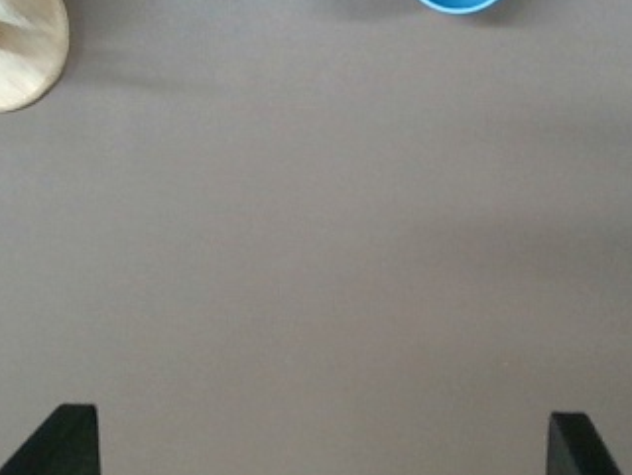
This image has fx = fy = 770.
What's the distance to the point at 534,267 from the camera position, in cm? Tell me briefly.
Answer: Close to 61.8 centimeters.
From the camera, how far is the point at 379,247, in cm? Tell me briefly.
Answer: Estimated at 62.7 centimeters.
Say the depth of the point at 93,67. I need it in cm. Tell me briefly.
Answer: 61.1 centimeters, roughly.
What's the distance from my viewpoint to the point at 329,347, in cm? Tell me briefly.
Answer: 65.5 centimeters, roughly.
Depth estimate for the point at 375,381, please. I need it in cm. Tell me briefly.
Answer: Roughly 65.9 centimeters from the viewpoint.
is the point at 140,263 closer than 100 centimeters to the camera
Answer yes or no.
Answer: yes
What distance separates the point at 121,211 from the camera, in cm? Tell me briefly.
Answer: Roughly 64.1 centimeters.
